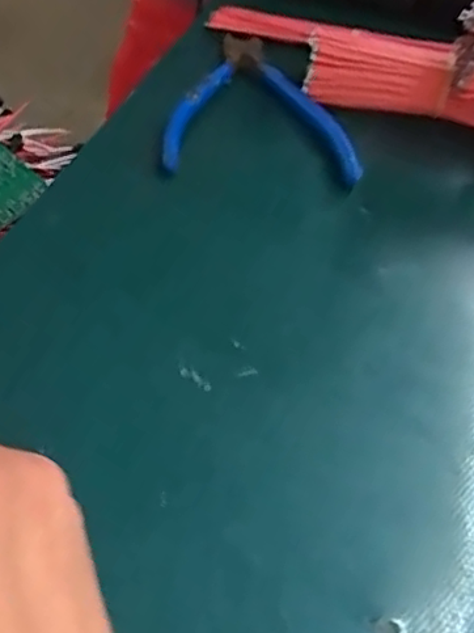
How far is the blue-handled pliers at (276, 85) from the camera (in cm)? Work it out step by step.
Edge pixels: (160, 161), (360, 163)
True span parallel to the image plane ≈ 11.2 cm
Span in the image = sqrt((360 - 160)^2 + (163 - 161)^2) = 200 px
Focal length ≈ 740 px
Distance from the camera = focal length * true span / span in the image = 740 * 11.2 / 200 = 41.4 cm
